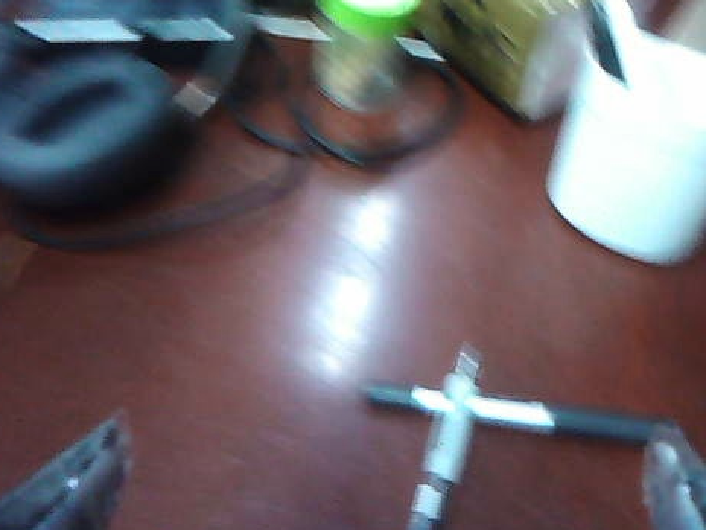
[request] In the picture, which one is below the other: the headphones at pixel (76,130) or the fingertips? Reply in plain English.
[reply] In the picture, the fingertips are below the headphones at pixel (76,130).
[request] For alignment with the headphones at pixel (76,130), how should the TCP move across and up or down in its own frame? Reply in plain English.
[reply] The sideways and vertical offset from the gripper's axis to the headphones at pixel (76,130) is 7.0 in to the left and 1.4 in down.
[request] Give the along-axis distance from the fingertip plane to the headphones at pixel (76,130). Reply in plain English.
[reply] The headphones at pixel (76,130) lies ahead of the gripper tips, along the gripper axis, by 8.5 in.
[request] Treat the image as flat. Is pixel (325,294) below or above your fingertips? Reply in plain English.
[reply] In the image, pixel (325,294) is above the fingertips.
